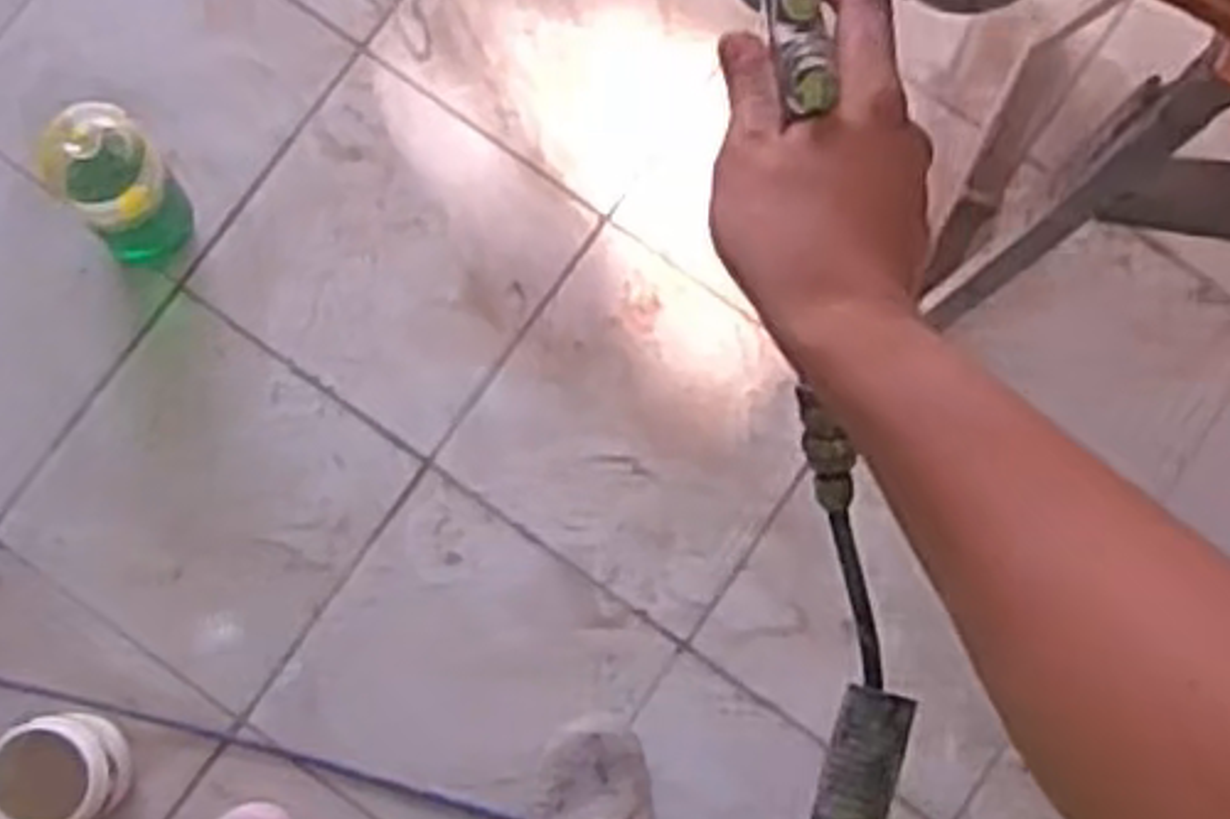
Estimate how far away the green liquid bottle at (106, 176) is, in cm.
137.0
